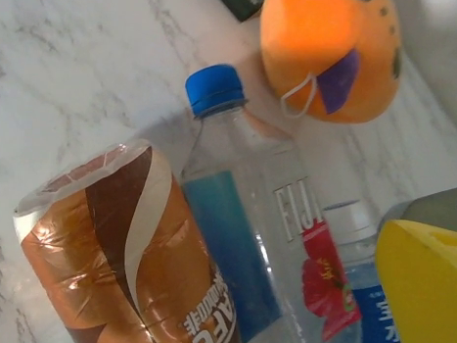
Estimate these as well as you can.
Q: Give the lateral move that would center the gripper on the brown-wrapped cup. Report lengths in cm. No need to be exact. Reply in plain English.
A: The left/right displacement of the brown-wrapped cup relative to the tool tip is 2 cm to the left.
Q: Should the gripper go up or down in the onboard camera view so it's aimed squarely at the brown-wrapped cup? Reply in plain English.
A: In the wrist camera image, pointing straight at the brown-wrapped cup requires the gripper to move down.
